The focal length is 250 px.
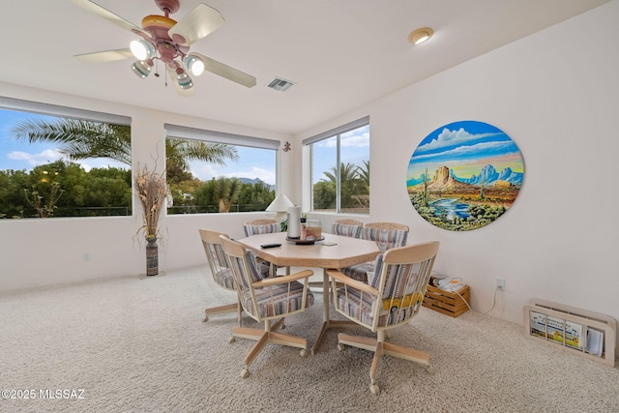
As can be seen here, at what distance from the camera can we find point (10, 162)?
3.23 metres

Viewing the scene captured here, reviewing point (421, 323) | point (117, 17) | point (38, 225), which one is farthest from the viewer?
point (38, 225)

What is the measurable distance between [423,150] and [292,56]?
5.80 ft

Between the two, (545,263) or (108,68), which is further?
(108,68)

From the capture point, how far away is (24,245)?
3178 millimetres

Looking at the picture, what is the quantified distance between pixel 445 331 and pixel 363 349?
80 centimetres

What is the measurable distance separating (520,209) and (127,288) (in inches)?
176

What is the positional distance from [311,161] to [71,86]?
3.71 metres

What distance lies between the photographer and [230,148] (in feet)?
15.9

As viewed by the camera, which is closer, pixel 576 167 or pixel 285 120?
pixel 576 167

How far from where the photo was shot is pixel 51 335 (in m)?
2.12

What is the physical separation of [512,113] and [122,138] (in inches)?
194

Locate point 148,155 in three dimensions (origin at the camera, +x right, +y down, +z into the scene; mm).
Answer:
(-2494, -794, 3889)

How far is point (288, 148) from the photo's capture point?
5316 mm

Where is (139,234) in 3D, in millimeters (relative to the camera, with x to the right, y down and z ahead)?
(-2609, 431, 3859)

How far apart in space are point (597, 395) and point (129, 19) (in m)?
4.05

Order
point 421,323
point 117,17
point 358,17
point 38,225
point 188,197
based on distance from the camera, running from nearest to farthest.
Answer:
point 117,17 → point 358,17 → point 421,323 → point 38,225 → point 188,197

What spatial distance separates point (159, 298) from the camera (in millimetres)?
2914

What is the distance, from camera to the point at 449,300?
2455 mm

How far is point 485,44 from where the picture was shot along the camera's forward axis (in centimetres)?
229

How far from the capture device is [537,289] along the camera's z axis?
7.07 feet

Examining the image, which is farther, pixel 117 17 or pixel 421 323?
pixel 421 323

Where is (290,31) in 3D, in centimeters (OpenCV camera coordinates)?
(-16, -146, 210)
